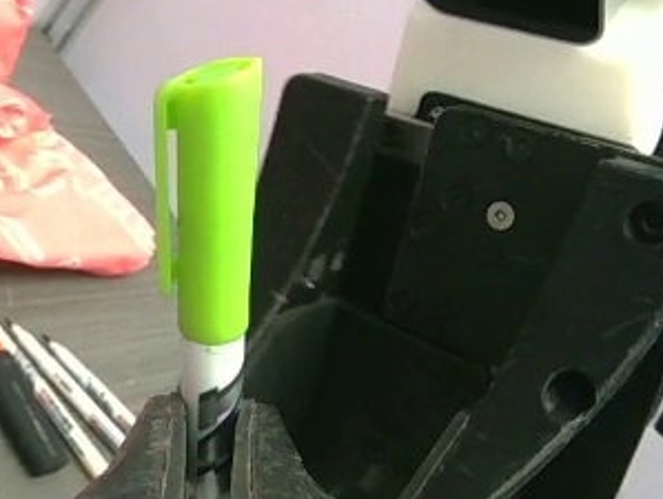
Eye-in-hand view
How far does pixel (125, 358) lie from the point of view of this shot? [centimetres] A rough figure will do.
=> 56
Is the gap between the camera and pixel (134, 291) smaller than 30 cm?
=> No.
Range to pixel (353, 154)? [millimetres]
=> 185
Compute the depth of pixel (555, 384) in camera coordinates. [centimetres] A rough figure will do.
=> 16
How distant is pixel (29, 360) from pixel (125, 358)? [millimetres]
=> 82
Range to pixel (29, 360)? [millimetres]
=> 489
